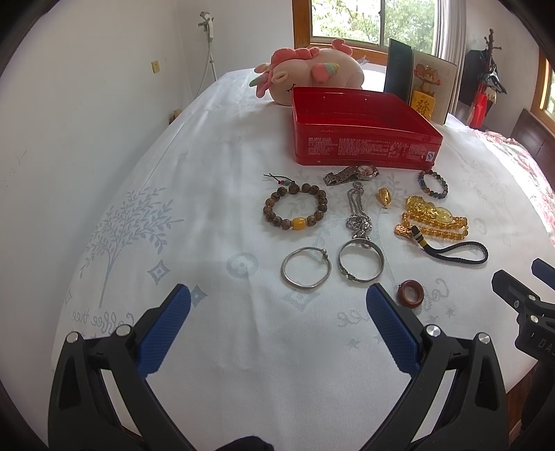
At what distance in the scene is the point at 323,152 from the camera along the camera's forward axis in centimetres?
29.3

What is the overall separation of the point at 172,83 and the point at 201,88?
31.7 cm

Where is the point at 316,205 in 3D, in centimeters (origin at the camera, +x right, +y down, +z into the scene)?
(4.6, -2.8, 26.0)

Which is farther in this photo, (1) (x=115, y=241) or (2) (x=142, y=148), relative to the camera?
(2) (x=142, y=148)

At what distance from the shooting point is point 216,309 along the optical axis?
0.615ft

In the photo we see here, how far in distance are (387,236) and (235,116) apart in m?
0.45

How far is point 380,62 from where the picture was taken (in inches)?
53.38

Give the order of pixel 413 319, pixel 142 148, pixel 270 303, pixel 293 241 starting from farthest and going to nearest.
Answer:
pixel 142 148, pixel 293 241, pixel 270 303, pixel 413 319

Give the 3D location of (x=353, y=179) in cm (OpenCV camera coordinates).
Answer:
(10.7, -6.9, 28.6)

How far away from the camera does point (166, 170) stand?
351 mm

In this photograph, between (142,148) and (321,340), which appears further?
(142,148)

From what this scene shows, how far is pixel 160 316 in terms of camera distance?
76mm

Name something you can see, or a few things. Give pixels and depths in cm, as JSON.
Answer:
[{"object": "empty red tin", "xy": [364, 139], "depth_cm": 26.8}]

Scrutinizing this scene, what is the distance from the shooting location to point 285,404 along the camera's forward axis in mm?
128

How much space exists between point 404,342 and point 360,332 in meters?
0.11

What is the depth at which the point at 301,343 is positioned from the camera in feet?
0.53

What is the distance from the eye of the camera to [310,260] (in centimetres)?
21.3

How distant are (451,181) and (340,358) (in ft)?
1.12
